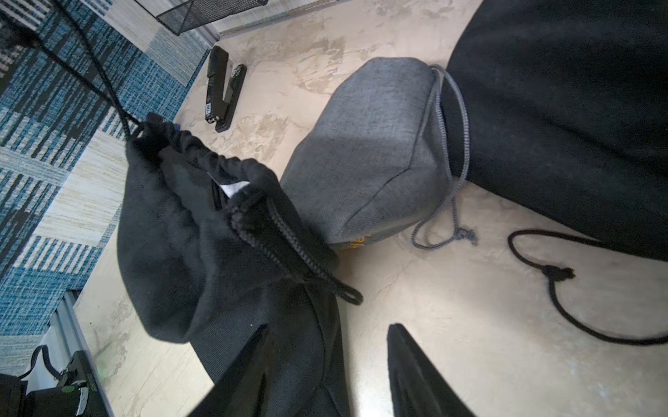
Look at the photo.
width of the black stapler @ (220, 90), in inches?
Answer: approx. 2.5 inches
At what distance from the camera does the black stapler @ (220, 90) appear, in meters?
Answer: approx. 0.458 meters
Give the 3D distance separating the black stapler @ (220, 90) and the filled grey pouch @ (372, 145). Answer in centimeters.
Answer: approx. 38.8 centimeters
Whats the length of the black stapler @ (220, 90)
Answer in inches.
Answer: approx. 6.2 inches
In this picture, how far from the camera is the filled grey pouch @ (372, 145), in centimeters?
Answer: approx. 21.1 centimeters
